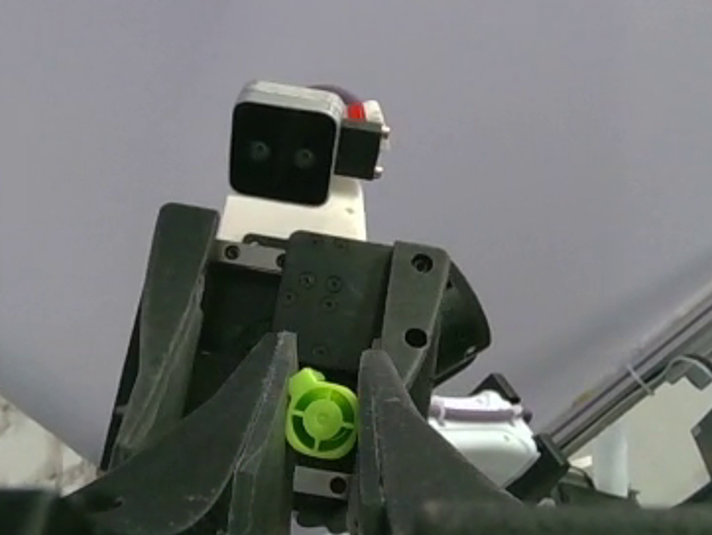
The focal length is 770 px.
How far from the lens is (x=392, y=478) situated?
0.082 m

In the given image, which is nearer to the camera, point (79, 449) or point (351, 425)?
point (351, 425)

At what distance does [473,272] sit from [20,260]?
48.9 cm

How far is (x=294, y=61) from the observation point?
76.4 centimetres

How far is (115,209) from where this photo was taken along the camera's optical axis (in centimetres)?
80.8

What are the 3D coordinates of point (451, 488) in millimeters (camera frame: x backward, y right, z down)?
(-80, 10, 23)

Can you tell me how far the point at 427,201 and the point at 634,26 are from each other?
26.9 centimetres

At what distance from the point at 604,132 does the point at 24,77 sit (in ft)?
1.937

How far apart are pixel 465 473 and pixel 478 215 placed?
2.482 ft

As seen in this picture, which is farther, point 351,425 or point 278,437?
point 351,425

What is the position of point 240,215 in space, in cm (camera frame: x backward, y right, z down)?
(-31.8, -4.7, -2.1)

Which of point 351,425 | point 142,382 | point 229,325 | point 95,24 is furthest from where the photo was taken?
point 95,24

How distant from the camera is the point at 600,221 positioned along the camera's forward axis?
0.838m

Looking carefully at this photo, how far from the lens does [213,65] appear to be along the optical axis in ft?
2.500

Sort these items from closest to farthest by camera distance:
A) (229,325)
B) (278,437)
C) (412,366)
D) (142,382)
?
(278,437) < (142,382) < (412,366) < (229,325)

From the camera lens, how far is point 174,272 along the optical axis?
0.265 m

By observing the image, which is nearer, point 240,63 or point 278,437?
point 278,437

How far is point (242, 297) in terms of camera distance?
296 millimetres

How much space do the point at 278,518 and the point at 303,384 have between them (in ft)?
0.087

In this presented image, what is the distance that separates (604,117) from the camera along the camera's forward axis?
31.40 inches

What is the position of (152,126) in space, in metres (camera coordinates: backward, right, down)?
(-0.780, -0.206, -0.143)

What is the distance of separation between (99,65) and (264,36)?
0.166m

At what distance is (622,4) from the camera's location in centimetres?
75.9
